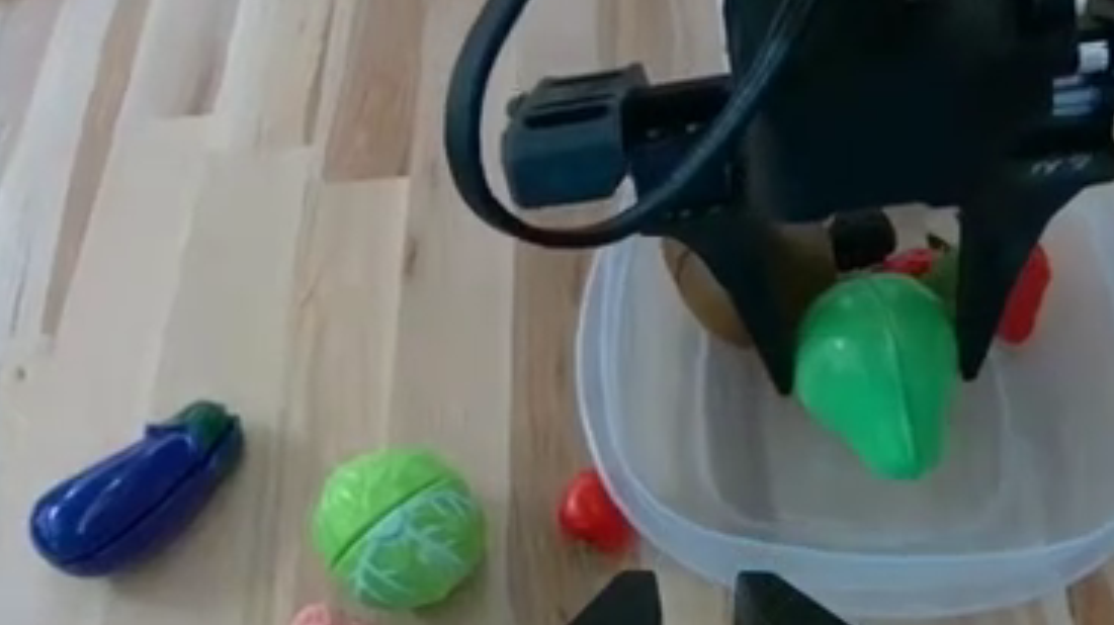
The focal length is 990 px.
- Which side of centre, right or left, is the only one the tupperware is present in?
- right
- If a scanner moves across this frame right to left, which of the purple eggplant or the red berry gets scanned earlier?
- the red berry
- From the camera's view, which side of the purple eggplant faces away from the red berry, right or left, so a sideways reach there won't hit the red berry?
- left
